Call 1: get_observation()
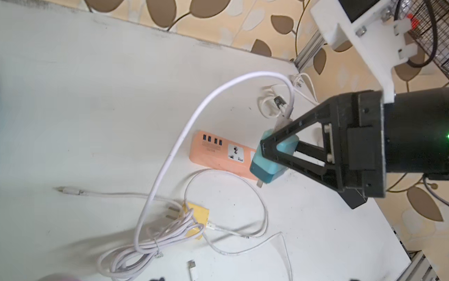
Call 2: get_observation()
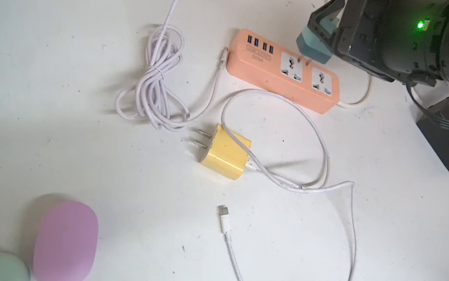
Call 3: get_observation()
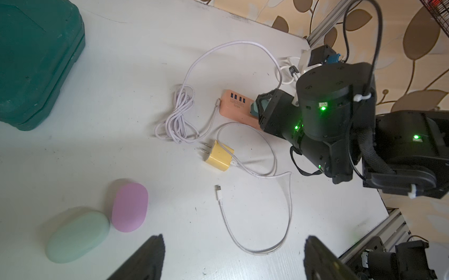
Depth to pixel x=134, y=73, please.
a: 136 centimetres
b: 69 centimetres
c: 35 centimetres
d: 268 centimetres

c

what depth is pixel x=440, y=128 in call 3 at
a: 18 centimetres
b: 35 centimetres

a

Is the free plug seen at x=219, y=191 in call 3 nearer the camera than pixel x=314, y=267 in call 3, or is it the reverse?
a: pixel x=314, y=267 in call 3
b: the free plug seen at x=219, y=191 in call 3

a

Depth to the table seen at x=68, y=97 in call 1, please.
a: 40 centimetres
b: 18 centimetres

a

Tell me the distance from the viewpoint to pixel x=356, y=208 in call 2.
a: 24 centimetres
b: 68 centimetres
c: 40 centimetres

c

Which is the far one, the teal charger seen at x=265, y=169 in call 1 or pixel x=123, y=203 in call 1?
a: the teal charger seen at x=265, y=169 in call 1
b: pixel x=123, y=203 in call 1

b

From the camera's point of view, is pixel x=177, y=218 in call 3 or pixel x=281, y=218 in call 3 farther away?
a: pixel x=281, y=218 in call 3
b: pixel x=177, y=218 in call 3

a

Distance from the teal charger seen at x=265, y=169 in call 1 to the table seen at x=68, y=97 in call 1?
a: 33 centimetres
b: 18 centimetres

a

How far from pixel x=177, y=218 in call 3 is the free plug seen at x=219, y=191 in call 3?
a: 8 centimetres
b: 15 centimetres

a

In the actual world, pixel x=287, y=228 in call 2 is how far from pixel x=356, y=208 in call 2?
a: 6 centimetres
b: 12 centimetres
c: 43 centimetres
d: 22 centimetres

b

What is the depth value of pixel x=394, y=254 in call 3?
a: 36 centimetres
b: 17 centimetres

a

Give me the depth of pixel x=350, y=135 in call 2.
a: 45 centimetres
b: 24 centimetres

a

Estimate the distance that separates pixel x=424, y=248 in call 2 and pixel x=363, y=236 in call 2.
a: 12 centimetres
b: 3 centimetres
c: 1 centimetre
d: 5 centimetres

a

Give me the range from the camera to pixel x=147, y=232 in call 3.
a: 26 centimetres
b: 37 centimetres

a

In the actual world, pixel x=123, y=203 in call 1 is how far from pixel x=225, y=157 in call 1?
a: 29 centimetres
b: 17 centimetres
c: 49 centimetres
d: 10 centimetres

b

